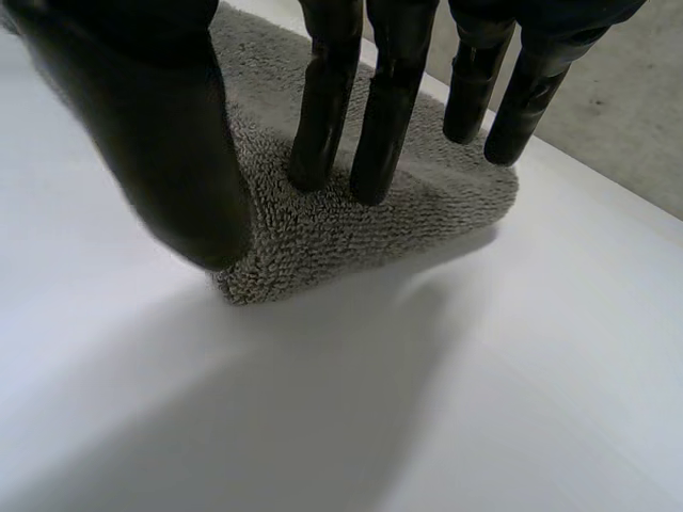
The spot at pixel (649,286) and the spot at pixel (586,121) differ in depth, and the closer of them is the spot at pixel (649,286).
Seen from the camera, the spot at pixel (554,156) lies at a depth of 22.9 inches.
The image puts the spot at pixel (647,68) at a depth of 21.2 inches.
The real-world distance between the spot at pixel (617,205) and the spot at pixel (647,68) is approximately 7.4 inches.
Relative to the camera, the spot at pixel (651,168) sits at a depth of 22.3 inches.
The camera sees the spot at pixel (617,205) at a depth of 20.5 inches.
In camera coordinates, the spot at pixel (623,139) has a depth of 22.6 inches.
